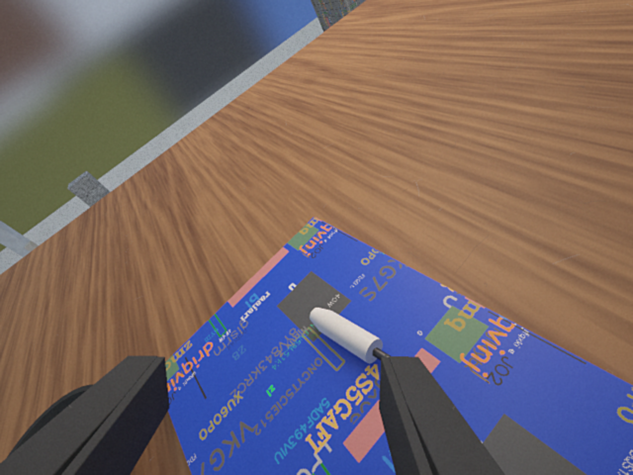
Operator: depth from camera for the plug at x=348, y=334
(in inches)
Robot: 5.3 in
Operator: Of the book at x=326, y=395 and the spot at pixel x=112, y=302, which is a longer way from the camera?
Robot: the spot at pixel x=112, y=302
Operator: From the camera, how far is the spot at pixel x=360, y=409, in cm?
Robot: 12.5 cm
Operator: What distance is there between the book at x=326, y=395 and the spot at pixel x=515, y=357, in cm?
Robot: 6.7 cm
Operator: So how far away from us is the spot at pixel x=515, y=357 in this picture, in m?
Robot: 0.114 m
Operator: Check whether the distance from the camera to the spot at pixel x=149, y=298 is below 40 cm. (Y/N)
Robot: Y
